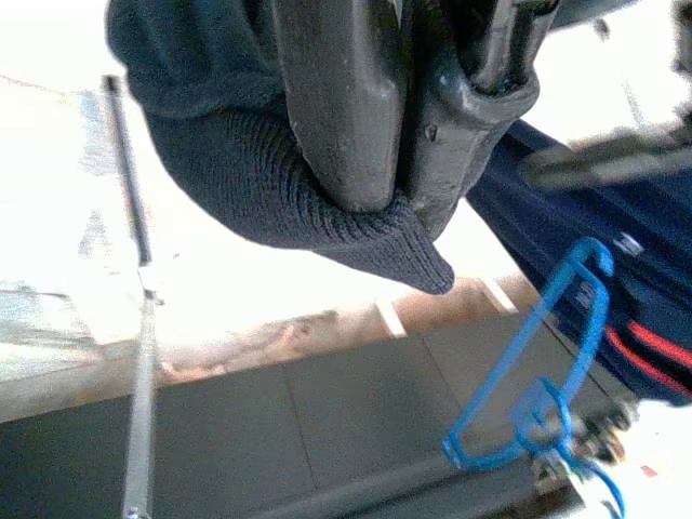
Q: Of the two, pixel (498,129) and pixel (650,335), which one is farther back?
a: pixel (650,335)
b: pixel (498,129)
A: a
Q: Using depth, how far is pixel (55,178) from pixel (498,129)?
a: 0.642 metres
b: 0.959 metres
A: b
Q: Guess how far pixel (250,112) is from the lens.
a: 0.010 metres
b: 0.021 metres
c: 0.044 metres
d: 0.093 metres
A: d
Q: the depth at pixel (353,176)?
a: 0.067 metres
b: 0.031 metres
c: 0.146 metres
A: a
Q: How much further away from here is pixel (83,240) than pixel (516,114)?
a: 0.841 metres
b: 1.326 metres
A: a
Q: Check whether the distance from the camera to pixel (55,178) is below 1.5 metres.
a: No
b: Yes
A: b
